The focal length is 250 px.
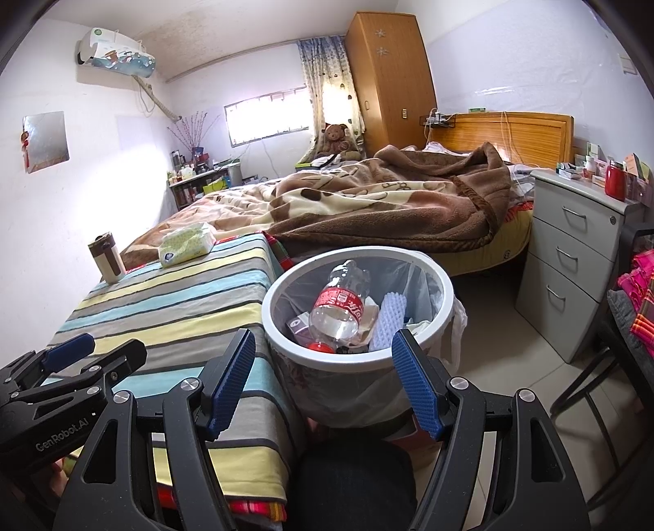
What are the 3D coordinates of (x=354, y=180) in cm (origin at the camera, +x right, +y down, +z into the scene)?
(15.5, -41.1, 108.8)

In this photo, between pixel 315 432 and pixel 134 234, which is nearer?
pixel 315 432

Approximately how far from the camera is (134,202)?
1641mm

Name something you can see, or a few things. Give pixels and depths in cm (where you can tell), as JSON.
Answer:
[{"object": "white foam net sleeve", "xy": [388, 323]}, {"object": "striped table", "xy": [172, 294], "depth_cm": 40.0}, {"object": "trash bin", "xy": [360, 360], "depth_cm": 20.9}, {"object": "clear plastic bottle", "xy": [339, 306]}]

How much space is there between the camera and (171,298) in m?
0.389

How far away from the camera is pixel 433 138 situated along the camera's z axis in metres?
1.746

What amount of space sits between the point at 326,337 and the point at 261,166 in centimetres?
278.5

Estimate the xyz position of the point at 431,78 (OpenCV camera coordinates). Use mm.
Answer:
(986, -1720, 1590)

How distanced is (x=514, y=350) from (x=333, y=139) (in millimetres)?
2493

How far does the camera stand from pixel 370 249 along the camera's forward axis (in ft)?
1.303

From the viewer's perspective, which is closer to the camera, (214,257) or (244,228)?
(214,257)

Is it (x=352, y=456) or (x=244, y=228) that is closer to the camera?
(x=352, y=456)

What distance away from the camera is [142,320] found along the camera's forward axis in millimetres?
341

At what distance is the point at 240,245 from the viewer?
1.799ft

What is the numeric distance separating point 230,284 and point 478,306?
0.963 m

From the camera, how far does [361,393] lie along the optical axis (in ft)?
0.771

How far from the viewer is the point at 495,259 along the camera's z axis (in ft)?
2.381

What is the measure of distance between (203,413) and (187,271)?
481mm
